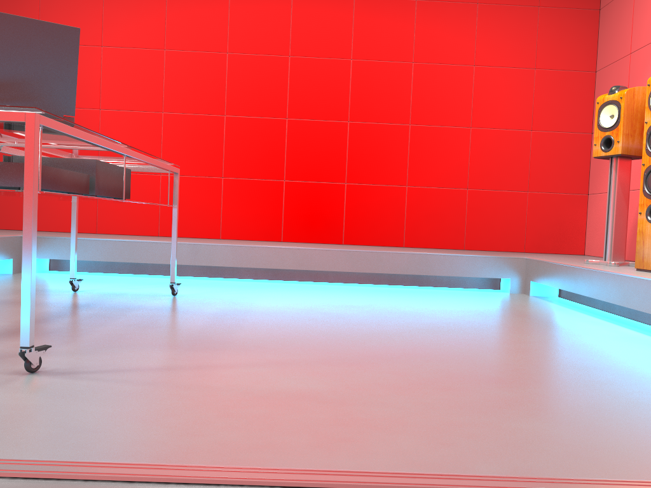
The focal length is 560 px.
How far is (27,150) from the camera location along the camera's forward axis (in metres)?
1.43

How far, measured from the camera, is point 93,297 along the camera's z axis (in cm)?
282

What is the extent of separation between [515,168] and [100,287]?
3280 mm

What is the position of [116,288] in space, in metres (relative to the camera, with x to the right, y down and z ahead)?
(-1.19, 0.25, 3.22)

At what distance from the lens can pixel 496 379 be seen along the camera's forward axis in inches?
63.9

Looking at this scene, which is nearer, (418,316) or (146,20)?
(418,316)

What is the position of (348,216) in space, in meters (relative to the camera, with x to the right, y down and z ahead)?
(0.19, -0.23, 4.60)

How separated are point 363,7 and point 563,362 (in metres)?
3.55

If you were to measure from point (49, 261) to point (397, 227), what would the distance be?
8.60 ft

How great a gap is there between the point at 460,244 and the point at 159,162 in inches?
110

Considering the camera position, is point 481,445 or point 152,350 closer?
point 481,445

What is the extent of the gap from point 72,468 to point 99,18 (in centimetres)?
483

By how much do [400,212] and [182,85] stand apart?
204cm

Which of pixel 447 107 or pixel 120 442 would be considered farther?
pixel 447 107

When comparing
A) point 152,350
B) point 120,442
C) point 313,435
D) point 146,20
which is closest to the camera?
point 120,442

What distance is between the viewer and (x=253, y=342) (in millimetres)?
1962

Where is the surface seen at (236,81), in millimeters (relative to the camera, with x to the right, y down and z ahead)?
(-714, -1312, 4537)

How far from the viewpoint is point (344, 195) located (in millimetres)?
4593

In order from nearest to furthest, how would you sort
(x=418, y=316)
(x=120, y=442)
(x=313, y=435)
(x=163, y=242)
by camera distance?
(x=120, y=442) < (x=313, y=435) < (x=418, y=316) < (x=163, y=242)

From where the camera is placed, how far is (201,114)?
454 centimetres

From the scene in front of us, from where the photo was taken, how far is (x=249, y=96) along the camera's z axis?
4545 millimetres

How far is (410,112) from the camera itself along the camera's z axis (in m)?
4.58

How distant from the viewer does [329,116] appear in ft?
15.0
